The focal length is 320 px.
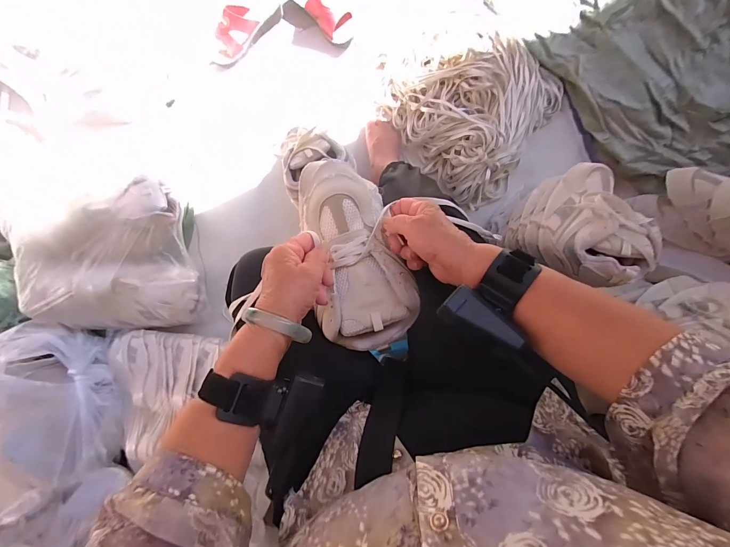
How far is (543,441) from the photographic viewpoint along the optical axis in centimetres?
26.6

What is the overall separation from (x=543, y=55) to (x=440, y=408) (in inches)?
33.53

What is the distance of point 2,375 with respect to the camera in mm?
571

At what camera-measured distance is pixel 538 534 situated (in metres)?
0.166

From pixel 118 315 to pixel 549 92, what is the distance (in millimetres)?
1110

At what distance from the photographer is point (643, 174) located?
0.729 metres

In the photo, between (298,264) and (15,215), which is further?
(15,215)

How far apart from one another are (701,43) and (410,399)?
1.071 m

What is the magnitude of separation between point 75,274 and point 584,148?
1186mm

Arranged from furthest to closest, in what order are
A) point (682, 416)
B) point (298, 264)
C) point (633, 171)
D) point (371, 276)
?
point (633, 171) > point (371, 276) > point (298, 264) > point (682, 416)

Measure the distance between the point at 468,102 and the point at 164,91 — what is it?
0.789 meters

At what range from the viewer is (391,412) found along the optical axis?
0.318m

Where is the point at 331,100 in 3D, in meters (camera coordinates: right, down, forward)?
(-0.092, -0.477, 0.883)

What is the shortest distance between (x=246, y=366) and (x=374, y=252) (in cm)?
18.7

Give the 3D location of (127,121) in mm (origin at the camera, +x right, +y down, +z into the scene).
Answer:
(-613, -393, 829)

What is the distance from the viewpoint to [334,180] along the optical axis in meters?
0.393

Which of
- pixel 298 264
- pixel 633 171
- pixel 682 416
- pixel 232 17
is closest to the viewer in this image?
pixel 682 416

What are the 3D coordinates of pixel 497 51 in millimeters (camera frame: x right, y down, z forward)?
(304, -509, 735)

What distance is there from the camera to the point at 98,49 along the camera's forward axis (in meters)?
0.832

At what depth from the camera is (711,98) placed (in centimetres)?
74.0

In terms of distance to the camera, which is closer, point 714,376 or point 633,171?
point 714,376

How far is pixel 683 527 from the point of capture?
153 mm

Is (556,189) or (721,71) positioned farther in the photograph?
(721,71)
